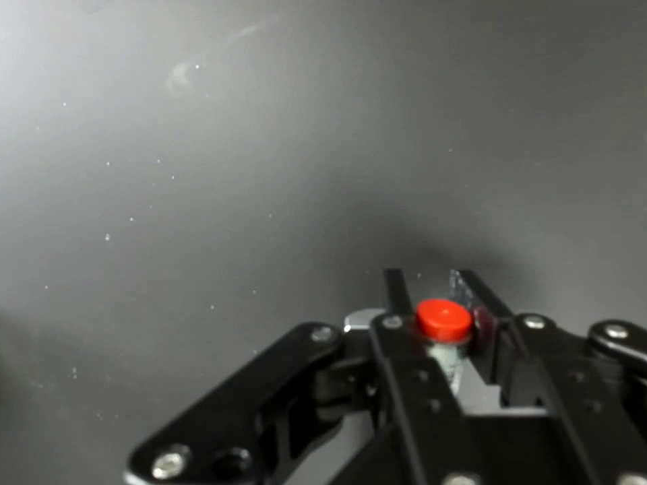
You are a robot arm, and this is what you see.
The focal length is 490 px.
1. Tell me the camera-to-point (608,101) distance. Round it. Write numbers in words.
Nineteen centimetres.
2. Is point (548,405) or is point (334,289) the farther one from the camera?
Point (334,289).
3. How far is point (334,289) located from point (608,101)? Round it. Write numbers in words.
Thirteen centimetres.
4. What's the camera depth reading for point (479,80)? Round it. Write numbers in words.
Twenty centimetres.
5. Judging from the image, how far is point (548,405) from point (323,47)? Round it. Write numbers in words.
Sixteen centimetres.
